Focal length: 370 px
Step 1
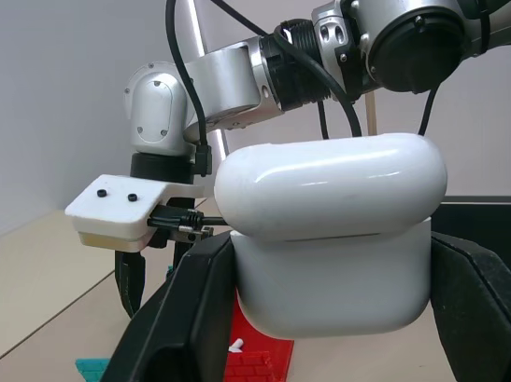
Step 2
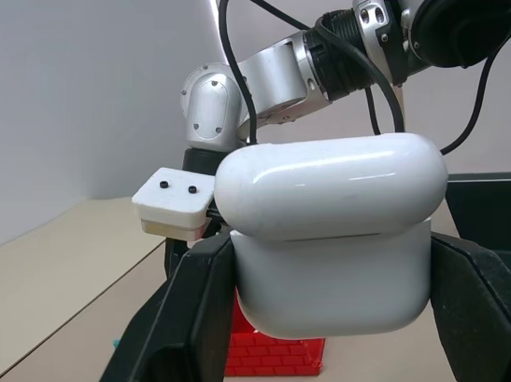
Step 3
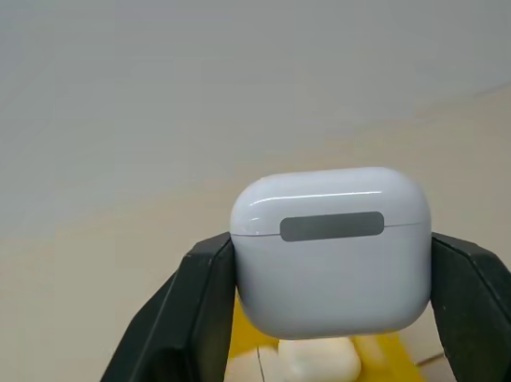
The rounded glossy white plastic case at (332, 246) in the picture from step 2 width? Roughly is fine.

5 centimeters

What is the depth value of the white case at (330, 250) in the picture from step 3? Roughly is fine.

9 centimeters

